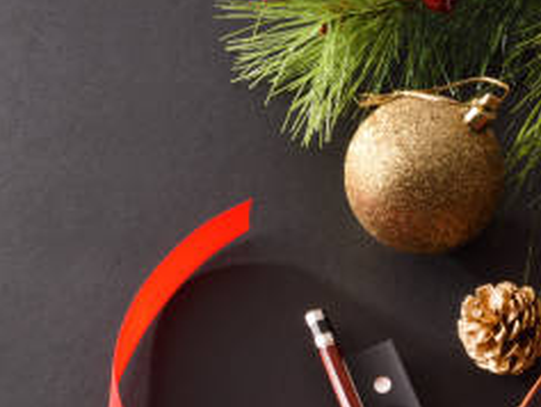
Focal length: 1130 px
[request] Estimate the gold glitter ornament ball's real width, not how big it looks in the image. I need it in centimetres. A rough figure will do.
[reply] 6 cm
[request] I'd like to know the distance between the gold glitter ornament ball at x=423, y=174 and the pine cone at x=503, y=328. I need it in centimetres. A rough figure will do.
[reply] 7 cm
